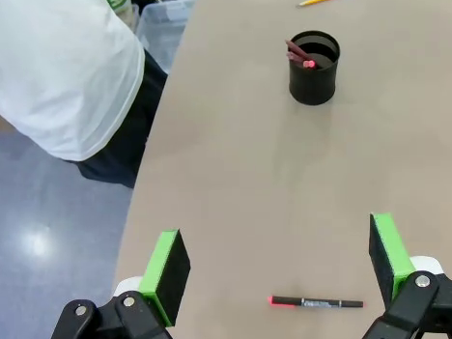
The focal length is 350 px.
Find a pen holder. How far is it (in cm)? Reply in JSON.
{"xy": [314, 73], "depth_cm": 52.3}
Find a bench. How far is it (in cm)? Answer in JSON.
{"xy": [252, 185], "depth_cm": 54.0}
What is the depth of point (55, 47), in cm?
53.4
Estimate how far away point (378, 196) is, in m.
0.52
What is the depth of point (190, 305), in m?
0.46
